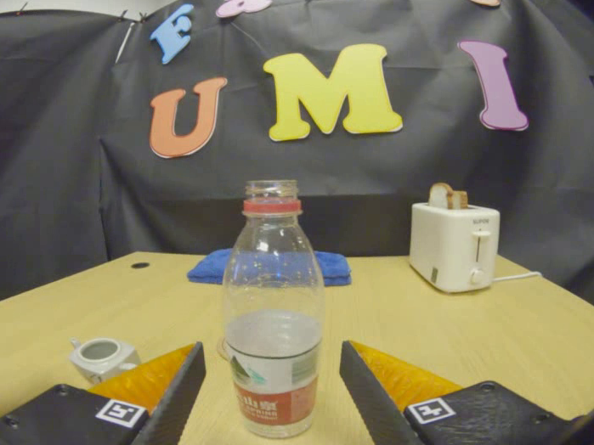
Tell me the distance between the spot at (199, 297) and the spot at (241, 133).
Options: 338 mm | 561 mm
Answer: 561 mm
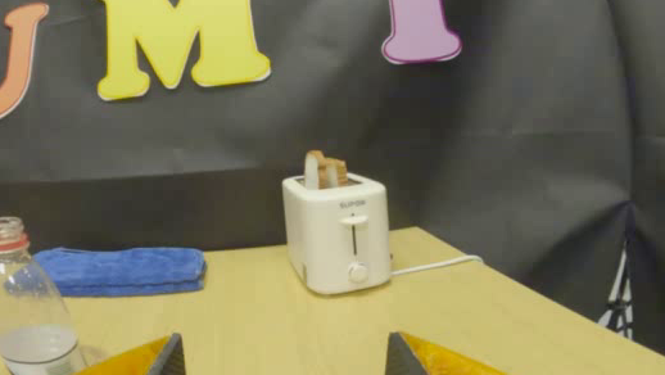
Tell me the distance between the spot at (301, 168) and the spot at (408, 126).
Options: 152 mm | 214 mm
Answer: 214 mm
